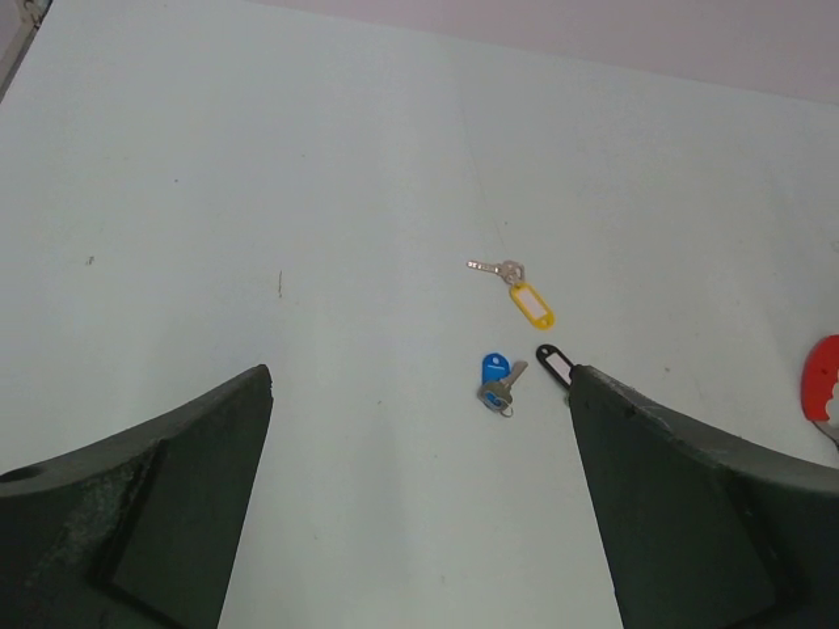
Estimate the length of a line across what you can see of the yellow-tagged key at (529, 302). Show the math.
True span ≈ 4.8 cm
Edges: (515, 285), (550, 327)
Span in the image = √((550 - 515)² + (327 - 285)²) = 55 px
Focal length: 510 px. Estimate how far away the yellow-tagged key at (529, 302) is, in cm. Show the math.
Depth = focal length × true span / span in the image = 510 × 4.8 / 55 = 44.5 cm
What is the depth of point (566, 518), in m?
0.360
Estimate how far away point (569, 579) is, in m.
0.340
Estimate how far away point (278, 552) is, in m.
0.309
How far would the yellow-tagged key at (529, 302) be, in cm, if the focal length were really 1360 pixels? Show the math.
Depth = focal length × true span / span in the image = 1360 × 4.8 / 55 = 118.7 cm
